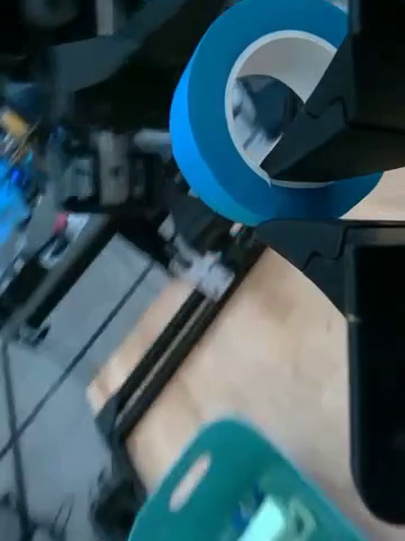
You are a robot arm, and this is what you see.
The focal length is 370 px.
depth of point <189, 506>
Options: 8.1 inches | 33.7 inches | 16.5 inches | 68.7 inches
16.5 inches
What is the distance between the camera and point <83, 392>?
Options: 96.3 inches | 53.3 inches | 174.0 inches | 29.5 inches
96.3 inches
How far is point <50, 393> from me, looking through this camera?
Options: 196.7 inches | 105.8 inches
105.8 inches
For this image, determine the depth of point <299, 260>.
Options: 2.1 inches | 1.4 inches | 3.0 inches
3.0 inches
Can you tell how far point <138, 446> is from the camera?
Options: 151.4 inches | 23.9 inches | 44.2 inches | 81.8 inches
23.9 inches
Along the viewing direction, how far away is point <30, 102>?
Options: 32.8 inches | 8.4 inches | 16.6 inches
8.4 inches
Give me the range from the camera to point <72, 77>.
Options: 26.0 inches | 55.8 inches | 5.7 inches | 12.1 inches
5.7 inches
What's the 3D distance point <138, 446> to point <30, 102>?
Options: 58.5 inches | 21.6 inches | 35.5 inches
21.6 inches
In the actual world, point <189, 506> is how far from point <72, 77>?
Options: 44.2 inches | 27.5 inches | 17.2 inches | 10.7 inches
17.2 inches
